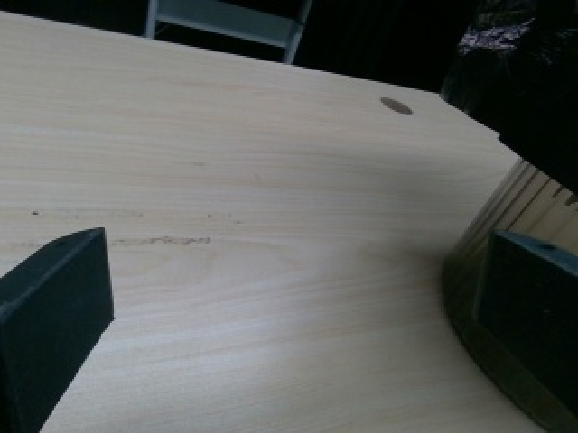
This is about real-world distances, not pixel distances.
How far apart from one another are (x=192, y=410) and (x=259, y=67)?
44.3cm

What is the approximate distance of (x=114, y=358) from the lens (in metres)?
0.171

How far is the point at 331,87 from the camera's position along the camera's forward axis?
54.3cm

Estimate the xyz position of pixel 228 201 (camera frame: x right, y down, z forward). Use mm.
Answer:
(-44, -11, 283)

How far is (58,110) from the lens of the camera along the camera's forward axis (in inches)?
11.70

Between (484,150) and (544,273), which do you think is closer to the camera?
(544,273)

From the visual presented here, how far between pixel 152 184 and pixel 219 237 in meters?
0.064

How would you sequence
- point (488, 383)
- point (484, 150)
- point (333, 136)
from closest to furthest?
point (488, 383)
point (333, 136)
point (484, 150)

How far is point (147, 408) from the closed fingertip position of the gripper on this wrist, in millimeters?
106

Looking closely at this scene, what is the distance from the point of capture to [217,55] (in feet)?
1.644

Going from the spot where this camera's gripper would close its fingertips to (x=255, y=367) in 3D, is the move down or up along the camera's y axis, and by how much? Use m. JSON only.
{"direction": "down", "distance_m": 0.067}

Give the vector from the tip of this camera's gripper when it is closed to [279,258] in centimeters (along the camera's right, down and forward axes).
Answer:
(-0.8, 2.0, 14.2)

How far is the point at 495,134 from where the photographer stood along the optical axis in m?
0.616

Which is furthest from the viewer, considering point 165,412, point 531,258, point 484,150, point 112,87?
point 484,150

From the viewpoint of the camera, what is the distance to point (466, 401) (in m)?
0.221

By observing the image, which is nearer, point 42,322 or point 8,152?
point 42,322

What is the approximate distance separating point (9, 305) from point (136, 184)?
220 millimetres

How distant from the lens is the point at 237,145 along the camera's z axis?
347mm

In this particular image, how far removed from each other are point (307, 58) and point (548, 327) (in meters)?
2.228

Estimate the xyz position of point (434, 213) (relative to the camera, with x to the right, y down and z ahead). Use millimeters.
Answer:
(132, -3, 369)

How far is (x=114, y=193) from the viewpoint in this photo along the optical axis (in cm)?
24.9

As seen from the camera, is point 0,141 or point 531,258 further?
point 0,141

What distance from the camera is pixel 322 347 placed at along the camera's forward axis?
215mm

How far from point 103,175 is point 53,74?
15.3 centimetres

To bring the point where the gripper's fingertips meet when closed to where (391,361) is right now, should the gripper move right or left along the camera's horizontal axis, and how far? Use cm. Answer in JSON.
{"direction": "right", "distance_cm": 5.6}

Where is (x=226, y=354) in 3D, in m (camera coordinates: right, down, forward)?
(-0.031, 0.068, 0.192)

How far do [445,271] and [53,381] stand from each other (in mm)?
271
